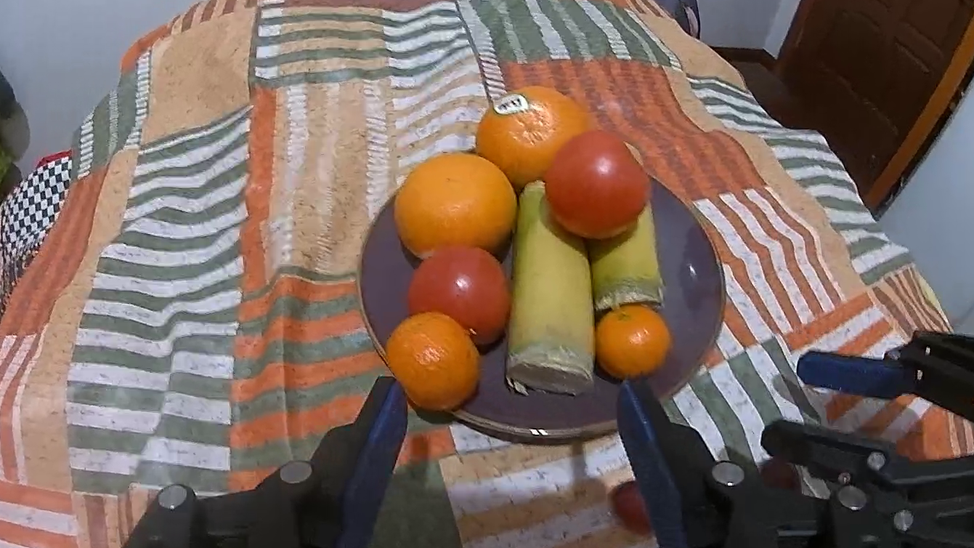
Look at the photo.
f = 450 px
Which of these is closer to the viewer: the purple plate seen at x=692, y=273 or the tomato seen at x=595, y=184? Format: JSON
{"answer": "tomato"}

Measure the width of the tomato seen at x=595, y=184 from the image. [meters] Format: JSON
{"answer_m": 0.045}

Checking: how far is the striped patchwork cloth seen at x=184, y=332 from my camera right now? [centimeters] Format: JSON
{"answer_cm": 19.7}

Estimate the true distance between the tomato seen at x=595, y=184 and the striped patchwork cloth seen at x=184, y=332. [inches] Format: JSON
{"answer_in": 9.0}

